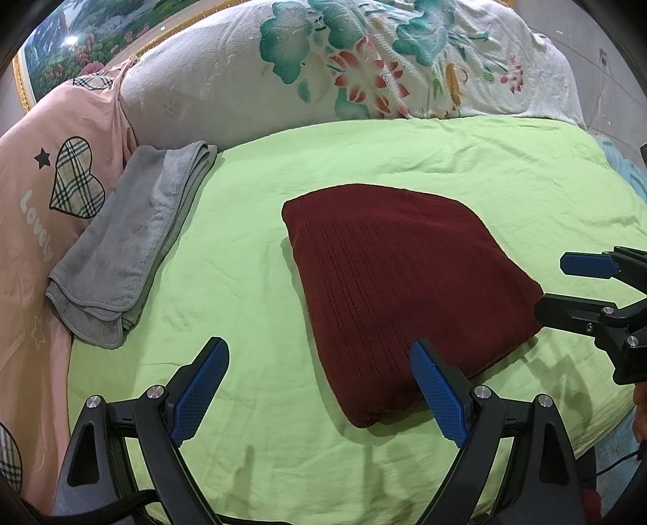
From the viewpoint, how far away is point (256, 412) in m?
0.21

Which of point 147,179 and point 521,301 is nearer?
point 521,301

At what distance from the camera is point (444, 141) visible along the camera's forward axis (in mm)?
429

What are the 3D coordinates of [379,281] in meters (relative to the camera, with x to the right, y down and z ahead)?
(0.049, 0.009, 0.194)

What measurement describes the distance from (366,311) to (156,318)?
0.30 meters

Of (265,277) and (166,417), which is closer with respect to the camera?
(166,417)

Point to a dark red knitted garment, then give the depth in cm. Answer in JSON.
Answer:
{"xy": [404, 291], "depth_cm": 18.4}

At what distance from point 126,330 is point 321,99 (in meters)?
0.60

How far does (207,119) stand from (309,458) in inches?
26.13

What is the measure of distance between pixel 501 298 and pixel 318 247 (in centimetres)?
18.1

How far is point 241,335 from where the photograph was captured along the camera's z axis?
264mm

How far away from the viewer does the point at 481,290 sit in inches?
7.29

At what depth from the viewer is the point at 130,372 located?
0.808 ft

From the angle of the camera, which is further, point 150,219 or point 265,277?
point 150,219

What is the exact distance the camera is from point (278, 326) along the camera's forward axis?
26.4cm

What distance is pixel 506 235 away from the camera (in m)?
0.28

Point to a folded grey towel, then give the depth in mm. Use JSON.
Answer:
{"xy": [121, 250], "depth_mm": 344}

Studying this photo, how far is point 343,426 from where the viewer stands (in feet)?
0.61

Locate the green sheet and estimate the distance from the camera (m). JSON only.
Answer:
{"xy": [263, 283], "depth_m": 0.306}

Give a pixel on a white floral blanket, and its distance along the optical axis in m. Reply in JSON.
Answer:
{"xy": [344, 69], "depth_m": 0.414}

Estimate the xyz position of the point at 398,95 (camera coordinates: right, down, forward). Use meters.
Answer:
(0.189, -0.414, 0.460)
